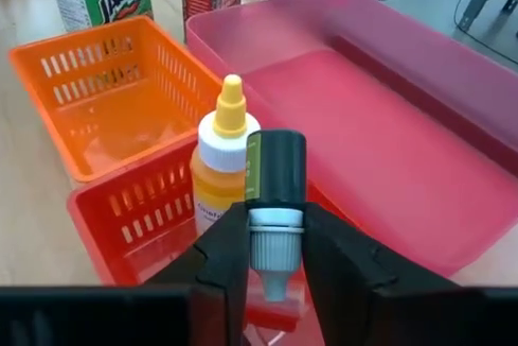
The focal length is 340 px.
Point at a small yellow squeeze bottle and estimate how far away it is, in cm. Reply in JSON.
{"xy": [219, 166], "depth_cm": 14.3}
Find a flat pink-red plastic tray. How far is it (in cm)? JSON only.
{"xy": [407, 123], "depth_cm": 30.5}
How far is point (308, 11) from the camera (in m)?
0.343
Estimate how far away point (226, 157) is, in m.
0.140
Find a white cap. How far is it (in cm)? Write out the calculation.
Position in the image: (277, 242)
Edge pixels: (276, 208), (276, 300)
Size in pixels = 300 - 208 = 92 px
Actual size ~ 2.6 cm
Depth = focal length * actual size / size in pixels = 340 * 2.6 / 92 = 9.6 cm
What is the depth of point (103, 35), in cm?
28.1
